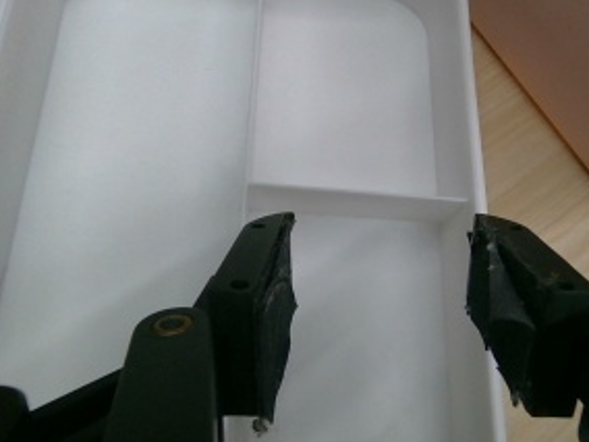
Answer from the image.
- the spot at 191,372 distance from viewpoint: 6 centimetres
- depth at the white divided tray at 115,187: 17 centimetres
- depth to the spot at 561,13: 16 centimetres
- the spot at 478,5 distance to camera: 19 centimetres
